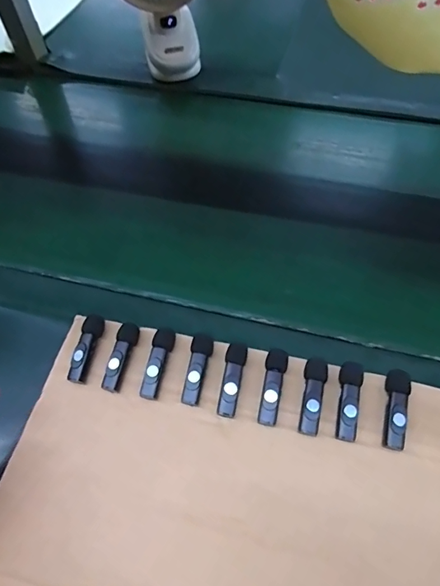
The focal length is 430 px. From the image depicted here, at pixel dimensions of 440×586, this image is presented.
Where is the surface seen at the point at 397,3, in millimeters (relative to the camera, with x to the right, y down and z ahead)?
(82, -133, 197)

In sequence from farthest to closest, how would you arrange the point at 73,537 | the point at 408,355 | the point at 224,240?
the point at 224,240 > the point at 408,355 > the point at 73,537

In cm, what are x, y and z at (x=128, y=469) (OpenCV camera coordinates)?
(-7.5, 14.5, 35.0)

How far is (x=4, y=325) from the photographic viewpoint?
494 millimetres

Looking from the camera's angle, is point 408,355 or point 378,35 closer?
point 378,35

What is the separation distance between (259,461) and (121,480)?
0.11 metres

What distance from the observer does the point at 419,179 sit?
0.57m

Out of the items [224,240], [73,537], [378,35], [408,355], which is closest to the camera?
[378,35]

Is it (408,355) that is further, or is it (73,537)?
(408,355)

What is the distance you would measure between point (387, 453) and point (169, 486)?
175 millimetres

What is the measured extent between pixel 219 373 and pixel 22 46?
2.195ft

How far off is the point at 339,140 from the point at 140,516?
55.3cm

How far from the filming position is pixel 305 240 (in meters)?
0.56

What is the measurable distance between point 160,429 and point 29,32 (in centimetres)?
70.1

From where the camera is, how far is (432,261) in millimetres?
535

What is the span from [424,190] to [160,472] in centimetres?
46.9

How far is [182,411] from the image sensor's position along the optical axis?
1.215 ft

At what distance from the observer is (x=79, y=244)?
578 mm

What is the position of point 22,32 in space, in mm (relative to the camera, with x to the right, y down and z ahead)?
(-321, -423, 695)

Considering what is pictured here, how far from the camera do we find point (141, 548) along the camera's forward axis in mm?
324

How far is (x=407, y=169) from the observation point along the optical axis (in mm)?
583

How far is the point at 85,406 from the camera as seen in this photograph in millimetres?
377

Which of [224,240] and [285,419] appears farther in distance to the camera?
[224,240]
